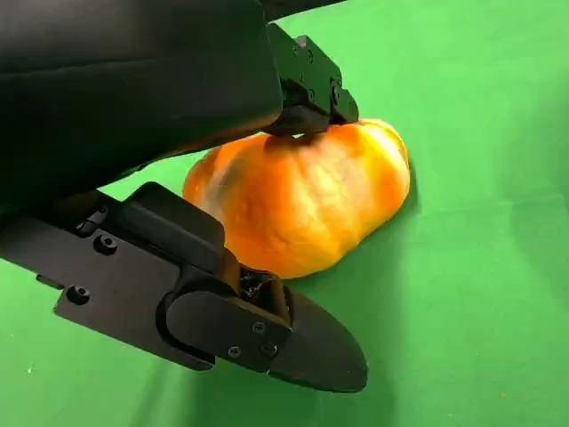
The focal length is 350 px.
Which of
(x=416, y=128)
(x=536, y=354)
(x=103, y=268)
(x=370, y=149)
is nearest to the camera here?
(x=103, y=268)

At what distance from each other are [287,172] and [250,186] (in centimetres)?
1.5

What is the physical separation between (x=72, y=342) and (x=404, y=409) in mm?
167

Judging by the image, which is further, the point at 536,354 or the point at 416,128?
the point at 416,128

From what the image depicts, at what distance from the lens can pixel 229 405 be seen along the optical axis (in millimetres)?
128

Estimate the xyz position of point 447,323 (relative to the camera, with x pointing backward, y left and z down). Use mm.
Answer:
(-120, -54, 37)

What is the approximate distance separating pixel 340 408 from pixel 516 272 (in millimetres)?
78

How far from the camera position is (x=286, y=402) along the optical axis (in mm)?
122

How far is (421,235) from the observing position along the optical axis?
0.149 metres

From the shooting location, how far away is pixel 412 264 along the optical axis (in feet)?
0.464

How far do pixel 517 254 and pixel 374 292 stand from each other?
5.4 cm

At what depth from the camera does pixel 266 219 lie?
5.16 inches

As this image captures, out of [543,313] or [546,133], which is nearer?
[543,313]

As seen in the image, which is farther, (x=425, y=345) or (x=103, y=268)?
(x=425, y=345)

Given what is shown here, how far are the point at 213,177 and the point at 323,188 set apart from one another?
43 mm

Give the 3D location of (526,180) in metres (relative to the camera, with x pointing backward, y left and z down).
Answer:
(-0.149, -0.102, -0.015)

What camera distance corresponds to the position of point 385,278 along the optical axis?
14.1 cm

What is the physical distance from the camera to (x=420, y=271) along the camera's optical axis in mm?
138

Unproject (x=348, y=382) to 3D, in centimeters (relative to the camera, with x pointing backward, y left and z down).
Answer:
(-9.5, -1.6, 4.6)

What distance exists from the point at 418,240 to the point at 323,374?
79mm

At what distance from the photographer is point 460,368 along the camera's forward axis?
0.109 meters

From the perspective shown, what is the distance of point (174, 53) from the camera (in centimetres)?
6.6

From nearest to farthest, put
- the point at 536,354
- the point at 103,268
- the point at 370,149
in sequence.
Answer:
the point at 103,268 → the point at 536,354 → the point at 370,149
